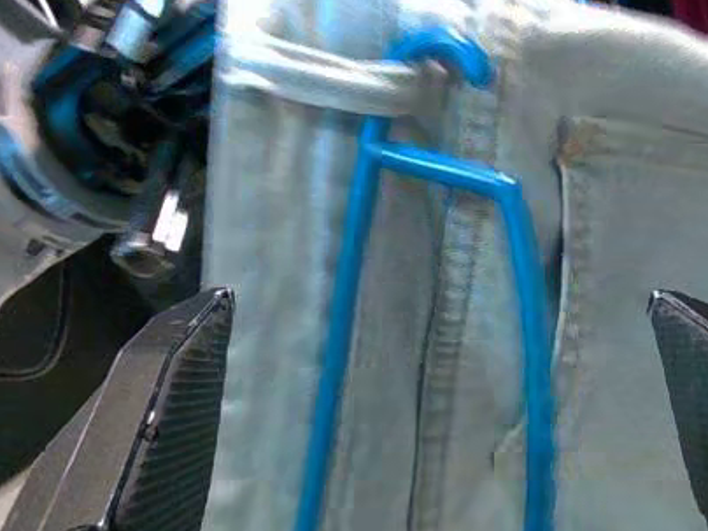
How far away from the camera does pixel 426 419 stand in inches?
6.21

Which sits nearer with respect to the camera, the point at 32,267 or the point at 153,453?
the point at 153,453

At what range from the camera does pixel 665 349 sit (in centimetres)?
10.8

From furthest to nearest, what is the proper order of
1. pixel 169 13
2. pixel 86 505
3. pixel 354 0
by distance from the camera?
pixel 169 13 > pixel 354 0 > pixel 86 505

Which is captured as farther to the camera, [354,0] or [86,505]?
[354,0]

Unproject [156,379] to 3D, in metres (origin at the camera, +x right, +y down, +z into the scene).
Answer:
(-0.023, 0.013, 0.083)

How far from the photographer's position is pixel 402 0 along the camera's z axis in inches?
5.36

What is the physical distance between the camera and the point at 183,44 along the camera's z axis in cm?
18.4

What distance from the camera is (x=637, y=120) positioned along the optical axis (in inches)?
5.73

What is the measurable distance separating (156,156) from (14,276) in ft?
0.287

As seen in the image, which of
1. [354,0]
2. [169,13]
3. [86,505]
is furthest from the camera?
[169,13]

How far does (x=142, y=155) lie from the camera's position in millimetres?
205

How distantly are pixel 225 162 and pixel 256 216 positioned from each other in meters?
0.013

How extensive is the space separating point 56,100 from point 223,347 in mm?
122

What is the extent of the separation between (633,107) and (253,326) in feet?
0.302

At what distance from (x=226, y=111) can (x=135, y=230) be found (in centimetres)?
5.8

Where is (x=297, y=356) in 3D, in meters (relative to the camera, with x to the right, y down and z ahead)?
(-0.012, 0.019, 0.152)

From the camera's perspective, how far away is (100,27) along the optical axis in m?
0.189

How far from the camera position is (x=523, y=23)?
133 millimetres

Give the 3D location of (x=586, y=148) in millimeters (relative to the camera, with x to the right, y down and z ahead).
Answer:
(49, -25, 145)

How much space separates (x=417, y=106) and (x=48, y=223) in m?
0.139

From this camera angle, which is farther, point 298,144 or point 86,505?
point 298,144

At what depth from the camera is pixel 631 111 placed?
14.4 centimetres
